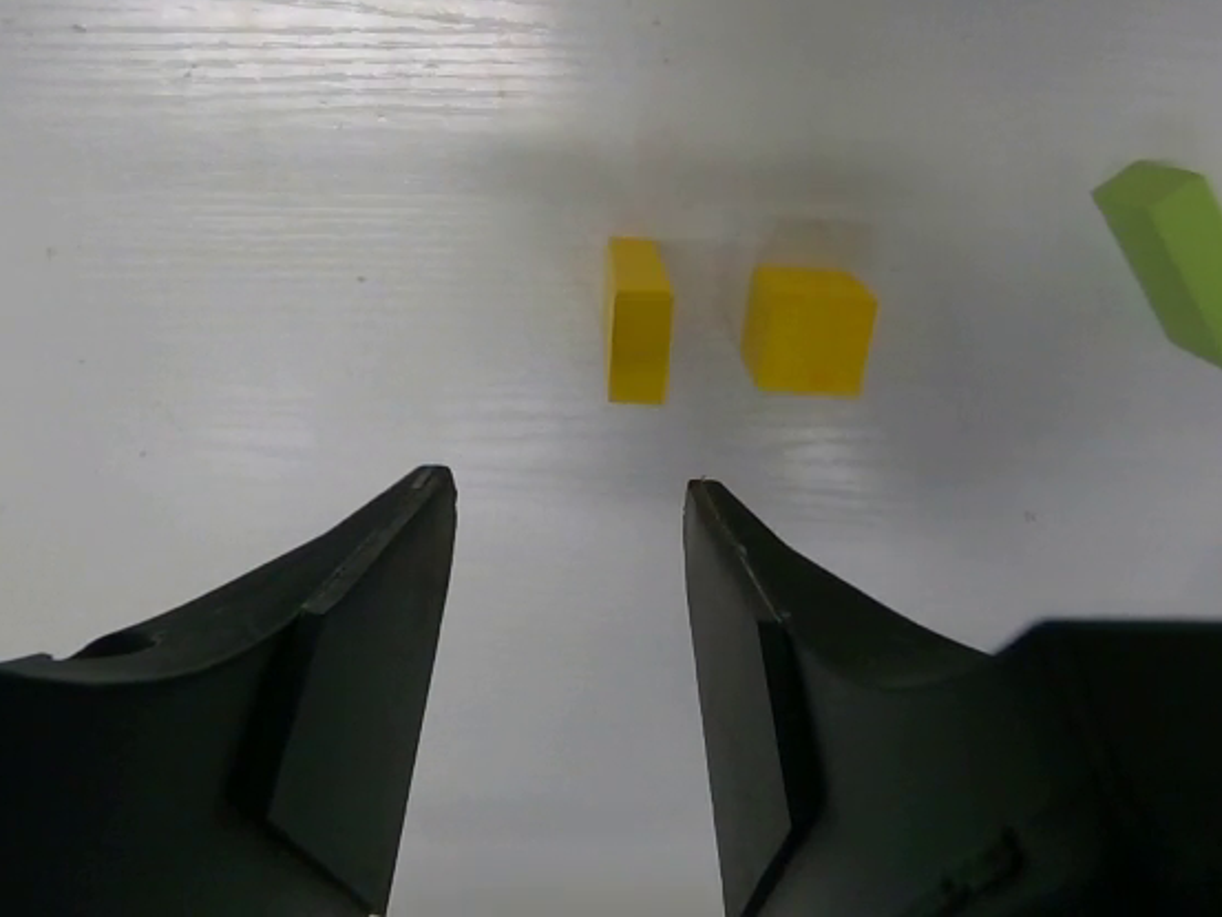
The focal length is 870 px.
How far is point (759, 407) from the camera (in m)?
0.235
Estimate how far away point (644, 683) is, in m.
0.270
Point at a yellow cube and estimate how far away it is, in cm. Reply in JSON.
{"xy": [809, 330], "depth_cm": 20.1}
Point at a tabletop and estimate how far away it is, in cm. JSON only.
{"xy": [226, 122], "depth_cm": 20.7}
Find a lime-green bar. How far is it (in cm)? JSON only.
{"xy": [1189, 264], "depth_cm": 19.6}
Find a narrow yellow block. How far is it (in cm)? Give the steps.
Pixel: (641, 319)
Endpoints: (608, 320), (672, 320)
Size in pixels = 672 - 608 = 64 px
Actual size: about 1.3 cm
Depth = focal length * actual size / size in pixels = 870 * 1.3 / 64 = 17.7 cm
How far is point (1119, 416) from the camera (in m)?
0.236
